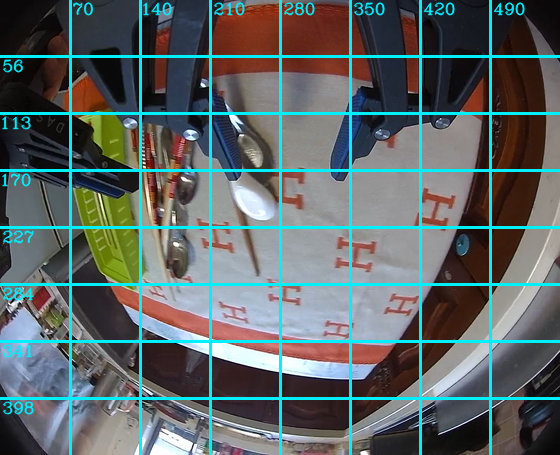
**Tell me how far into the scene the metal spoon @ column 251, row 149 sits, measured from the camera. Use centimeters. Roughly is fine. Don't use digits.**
Twenty centimetres

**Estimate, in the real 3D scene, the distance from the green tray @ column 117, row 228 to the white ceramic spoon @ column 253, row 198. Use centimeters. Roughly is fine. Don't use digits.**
Twenty-two centimetres

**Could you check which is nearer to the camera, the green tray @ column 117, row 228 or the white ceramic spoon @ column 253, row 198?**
The white ceramic spoon

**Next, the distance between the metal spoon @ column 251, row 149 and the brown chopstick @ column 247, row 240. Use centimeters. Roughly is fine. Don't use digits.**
Eleven centimetres

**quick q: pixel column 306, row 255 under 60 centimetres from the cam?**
Yes

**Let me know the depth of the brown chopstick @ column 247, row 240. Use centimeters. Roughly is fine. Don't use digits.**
Twenty-six centimetres

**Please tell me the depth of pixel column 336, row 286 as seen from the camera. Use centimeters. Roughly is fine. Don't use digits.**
Twenty-seven centimetres

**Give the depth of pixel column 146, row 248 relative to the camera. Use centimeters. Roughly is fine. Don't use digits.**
Thirty-one centimetres

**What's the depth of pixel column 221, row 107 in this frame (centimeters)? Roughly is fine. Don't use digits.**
Seven centimetres

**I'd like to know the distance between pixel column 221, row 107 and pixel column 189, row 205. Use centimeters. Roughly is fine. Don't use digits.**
Twenty centimetres

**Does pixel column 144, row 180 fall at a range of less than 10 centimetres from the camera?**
No

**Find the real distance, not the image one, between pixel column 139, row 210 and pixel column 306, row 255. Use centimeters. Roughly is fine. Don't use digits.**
Twenty-six centimetres

